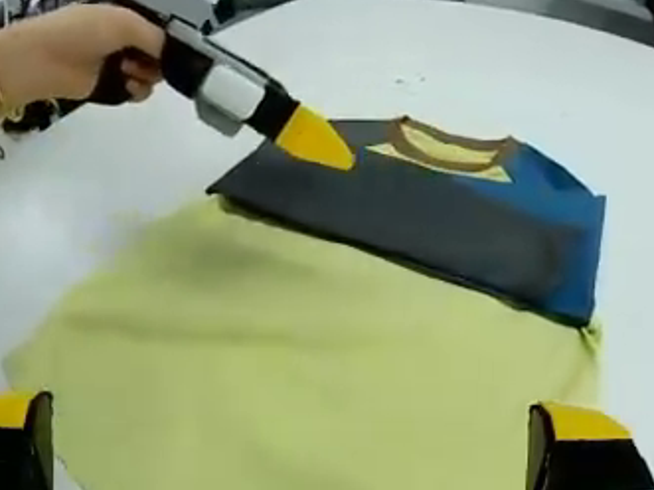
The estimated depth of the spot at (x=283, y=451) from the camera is 20.4 centimetres.
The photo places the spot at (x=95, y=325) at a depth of 26.6 centimetres.
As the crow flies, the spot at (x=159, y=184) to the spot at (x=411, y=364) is 30.0 centimetres.
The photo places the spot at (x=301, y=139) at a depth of 25.9 centimetres.
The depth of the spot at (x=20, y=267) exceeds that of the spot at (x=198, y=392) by 8.5 centimetres.
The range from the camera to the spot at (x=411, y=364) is 23.7 centimetres.
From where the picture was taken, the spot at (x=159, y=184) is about 39.3 centimetres away.
